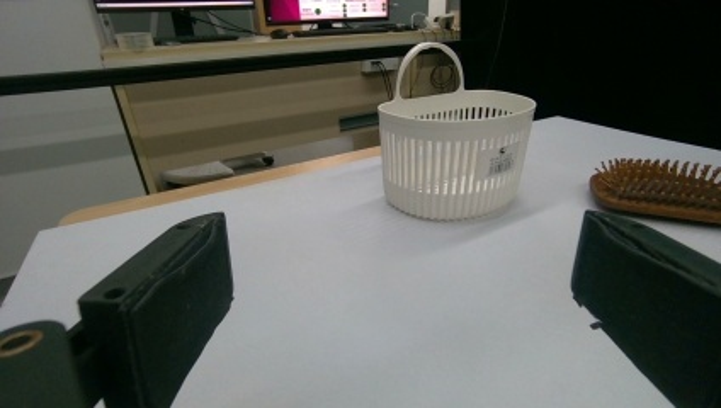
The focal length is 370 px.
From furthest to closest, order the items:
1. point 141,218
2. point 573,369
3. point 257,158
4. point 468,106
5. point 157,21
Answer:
point 257,158 > point 157,21 > point 468,106 > point 141,218 > point 573,369

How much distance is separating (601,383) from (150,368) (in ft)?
0.737

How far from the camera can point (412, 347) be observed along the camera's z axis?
0.224m

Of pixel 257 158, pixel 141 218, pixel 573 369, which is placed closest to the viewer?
pixel 573 369

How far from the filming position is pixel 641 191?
356mm

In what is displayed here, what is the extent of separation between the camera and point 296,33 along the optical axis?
5.522ft

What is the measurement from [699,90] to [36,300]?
1570 millimetres

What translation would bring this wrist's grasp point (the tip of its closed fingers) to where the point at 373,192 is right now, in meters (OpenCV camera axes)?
(0.004, -0.020, 0.314)

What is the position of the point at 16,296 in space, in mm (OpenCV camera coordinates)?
(-267, 71, 283)

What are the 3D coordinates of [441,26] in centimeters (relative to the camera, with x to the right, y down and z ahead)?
(38.7, -86.2, 178.0)

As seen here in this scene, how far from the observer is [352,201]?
1.350 ft

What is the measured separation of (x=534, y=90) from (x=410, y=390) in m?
1.690

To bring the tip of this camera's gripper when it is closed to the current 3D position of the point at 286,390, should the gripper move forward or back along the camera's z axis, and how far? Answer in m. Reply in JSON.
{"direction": "forward", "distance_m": 0.088}

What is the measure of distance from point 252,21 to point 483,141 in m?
1.777

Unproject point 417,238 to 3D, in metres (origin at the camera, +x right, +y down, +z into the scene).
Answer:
(0.051, 0.032, 0.336)

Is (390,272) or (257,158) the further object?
(257,158)

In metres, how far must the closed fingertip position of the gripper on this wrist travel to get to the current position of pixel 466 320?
0.158

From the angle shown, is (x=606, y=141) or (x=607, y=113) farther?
(x=607, y=113)

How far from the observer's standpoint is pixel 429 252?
315 millimetres

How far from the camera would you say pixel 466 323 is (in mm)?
240

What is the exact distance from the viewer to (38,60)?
1.073 m

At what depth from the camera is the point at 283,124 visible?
1537mm

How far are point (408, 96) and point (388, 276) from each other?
5.209 feet

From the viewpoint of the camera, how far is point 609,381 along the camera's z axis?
0.648 ft

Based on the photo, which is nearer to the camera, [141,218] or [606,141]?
[141,218]

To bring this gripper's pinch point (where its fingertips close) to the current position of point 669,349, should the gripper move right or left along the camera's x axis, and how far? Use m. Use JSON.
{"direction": "right", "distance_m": 0.048}

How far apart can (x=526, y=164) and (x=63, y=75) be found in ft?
3.451
